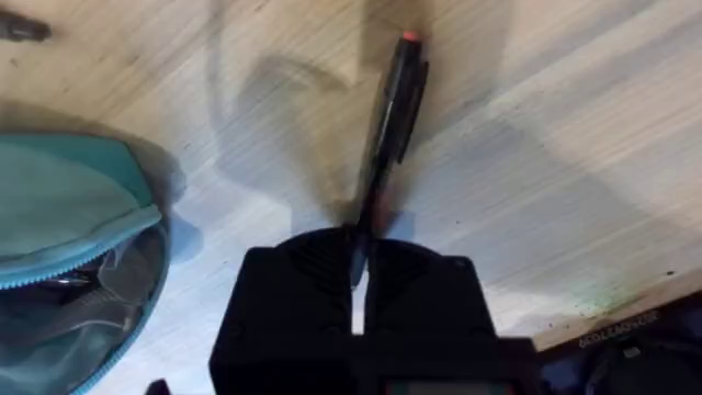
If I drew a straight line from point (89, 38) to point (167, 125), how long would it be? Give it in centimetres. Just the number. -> 4.5
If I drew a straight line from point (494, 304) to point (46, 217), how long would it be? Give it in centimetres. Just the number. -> 22.3
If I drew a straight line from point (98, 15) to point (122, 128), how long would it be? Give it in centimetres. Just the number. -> 4.9
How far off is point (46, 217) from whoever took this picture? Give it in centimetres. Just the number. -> 15.1
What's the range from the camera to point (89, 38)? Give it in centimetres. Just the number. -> 16.7
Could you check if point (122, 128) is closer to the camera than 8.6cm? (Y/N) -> N.
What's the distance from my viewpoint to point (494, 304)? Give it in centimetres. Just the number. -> 23.6
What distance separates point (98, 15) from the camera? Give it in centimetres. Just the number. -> 16.2
